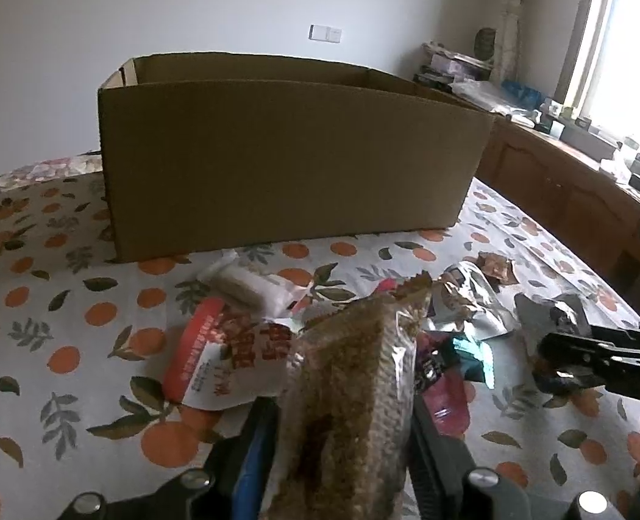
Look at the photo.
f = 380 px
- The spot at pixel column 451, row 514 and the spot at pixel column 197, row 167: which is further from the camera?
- the spot at pixel column 197, row 167
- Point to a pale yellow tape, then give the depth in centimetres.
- not in view
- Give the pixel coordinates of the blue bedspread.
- not visible
